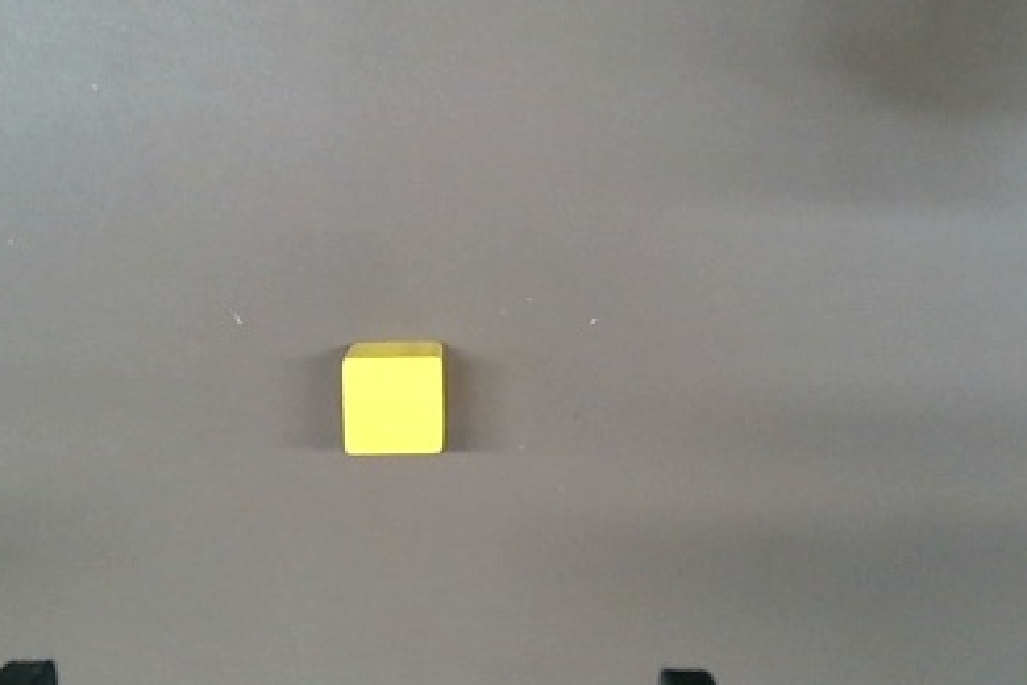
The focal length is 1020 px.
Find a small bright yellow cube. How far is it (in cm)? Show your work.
Pixel: (393, 399)
Edges: (340, 400), (445, 396)
Span in the image = √((445 − 340)² + (400 − 396)²) = 105 px
True span ≈ 5.3 cm
Depth = focal length × true span / span in the image = 1020 × 5.3 / 105 = 51.5 cm
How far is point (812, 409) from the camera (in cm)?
55.4
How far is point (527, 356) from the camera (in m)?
0.56
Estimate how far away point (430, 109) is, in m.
0.54
